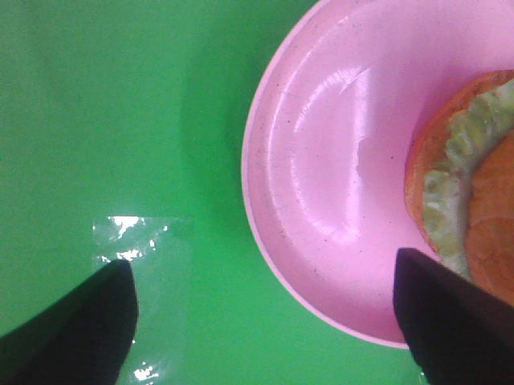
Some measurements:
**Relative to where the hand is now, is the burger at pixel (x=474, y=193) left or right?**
For alignment with the burger at pixel (x=474, y=193), the direction of travel is right.

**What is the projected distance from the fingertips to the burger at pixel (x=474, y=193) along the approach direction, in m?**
To be level with the burger at pixel (x=474, y=193), the gripper must still advance 0.053 m.

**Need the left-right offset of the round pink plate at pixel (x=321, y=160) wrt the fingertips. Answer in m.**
The horizontal offset in the image from the tool tip to the round pink plate at pixel (x=321, y=160) is 0.038 m right.

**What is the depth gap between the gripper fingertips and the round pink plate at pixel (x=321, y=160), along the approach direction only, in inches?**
Measured along the approach axis, the fingertips are short of the round pink plate at pixel (x=321, y=160) by 4.3 in.

